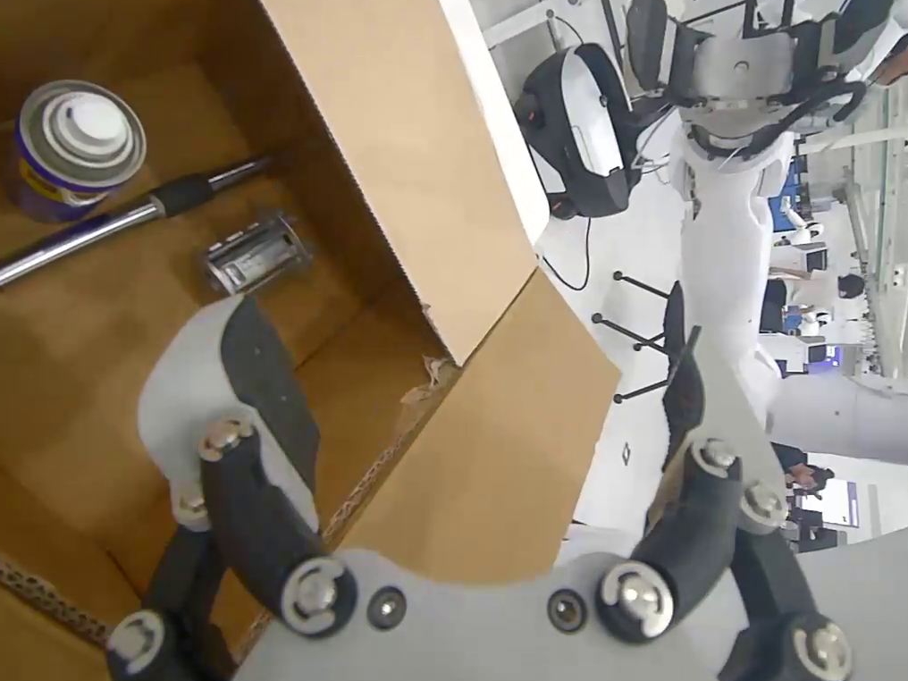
For a two-finger grasp, how wide is the short metal cylinder near column 256, row 263?
Roughly 0.036 metres.
Tell me how far it is between the small blue can near column 76, row 149 and the short metal cylinder near column 256, row 263.
0.112 metres or so.
how long is the thing, the short metal cylinder near column 256, row 263
It comes to about 0.060 metres.
